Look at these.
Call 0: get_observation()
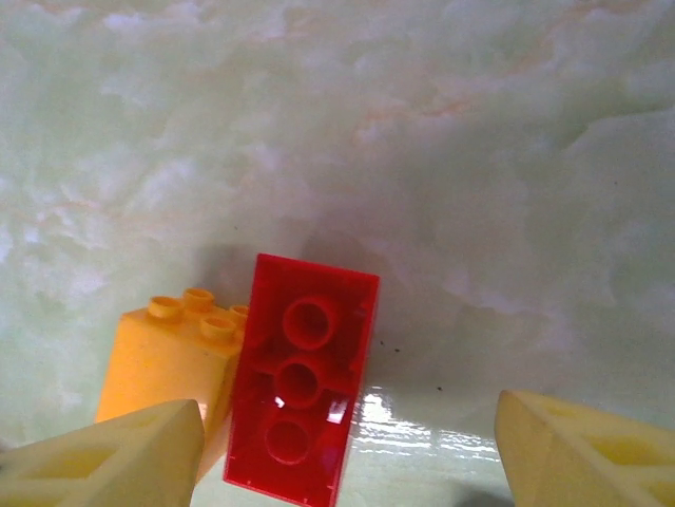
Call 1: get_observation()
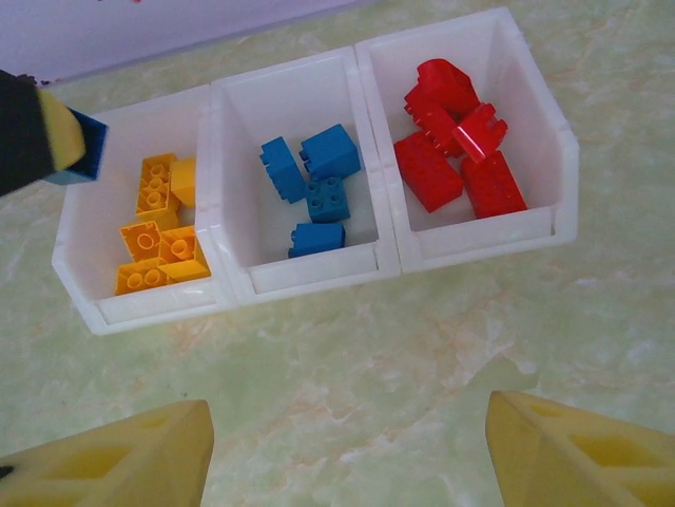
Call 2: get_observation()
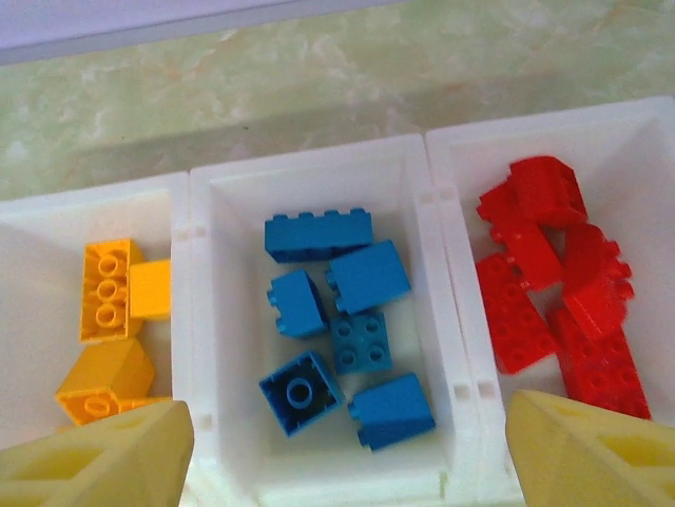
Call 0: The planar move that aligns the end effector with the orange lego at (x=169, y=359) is two inches to the left and zero inches up.
